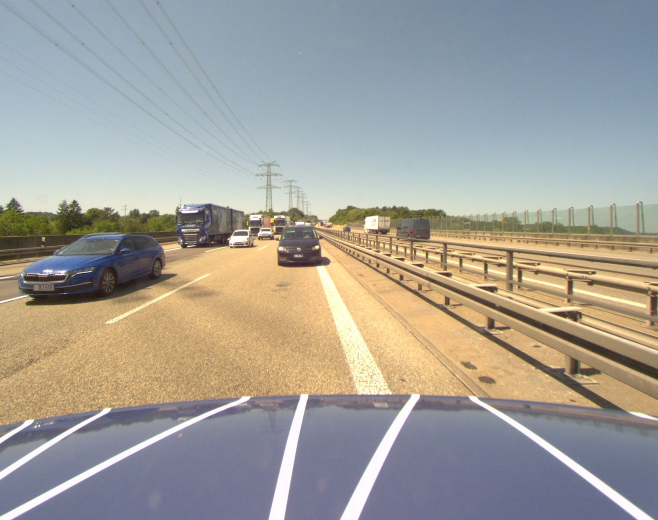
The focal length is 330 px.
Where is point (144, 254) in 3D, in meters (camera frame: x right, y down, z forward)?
(-5.56, -0.16, 9.43)

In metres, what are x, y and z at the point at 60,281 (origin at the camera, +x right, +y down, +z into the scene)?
(-5.79, 0.47, 6.69)

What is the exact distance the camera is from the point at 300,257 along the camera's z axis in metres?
12.4

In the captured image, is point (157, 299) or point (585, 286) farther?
point (157, 299)

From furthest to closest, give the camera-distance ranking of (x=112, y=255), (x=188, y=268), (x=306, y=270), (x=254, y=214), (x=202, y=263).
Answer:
(x=254, y=214) > (x=202, y=263) > (x=188, y=268) > (x=306, y=270) > (x=112, y=255)

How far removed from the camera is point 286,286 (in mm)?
9324

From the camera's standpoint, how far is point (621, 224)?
26901 millimetres

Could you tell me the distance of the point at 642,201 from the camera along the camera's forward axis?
24.9 meters

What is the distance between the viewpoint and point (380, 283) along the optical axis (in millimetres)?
8971

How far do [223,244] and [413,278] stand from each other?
1124 inches

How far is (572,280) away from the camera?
20.7 feet

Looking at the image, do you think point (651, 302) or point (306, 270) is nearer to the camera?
point (651, 302)

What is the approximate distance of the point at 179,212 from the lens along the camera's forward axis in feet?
88.8

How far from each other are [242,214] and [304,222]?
30496 millimetres

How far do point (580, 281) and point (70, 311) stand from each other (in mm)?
9731

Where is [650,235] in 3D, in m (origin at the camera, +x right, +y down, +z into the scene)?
(21.99, -1.80, 24.45)

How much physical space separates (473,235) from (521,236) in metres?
10.0

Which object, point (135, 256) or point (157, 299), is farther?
point (135, 256)

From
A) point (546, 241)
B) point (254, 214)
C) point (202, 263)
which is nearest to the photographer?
point (202, 263)

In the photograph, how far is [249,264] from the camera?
48.5ft

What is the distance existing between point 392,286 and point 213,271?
24.7ft

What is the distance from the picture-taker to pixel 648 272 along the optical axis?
44.8 feet

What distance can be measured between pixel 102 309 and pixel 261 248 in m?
18.3
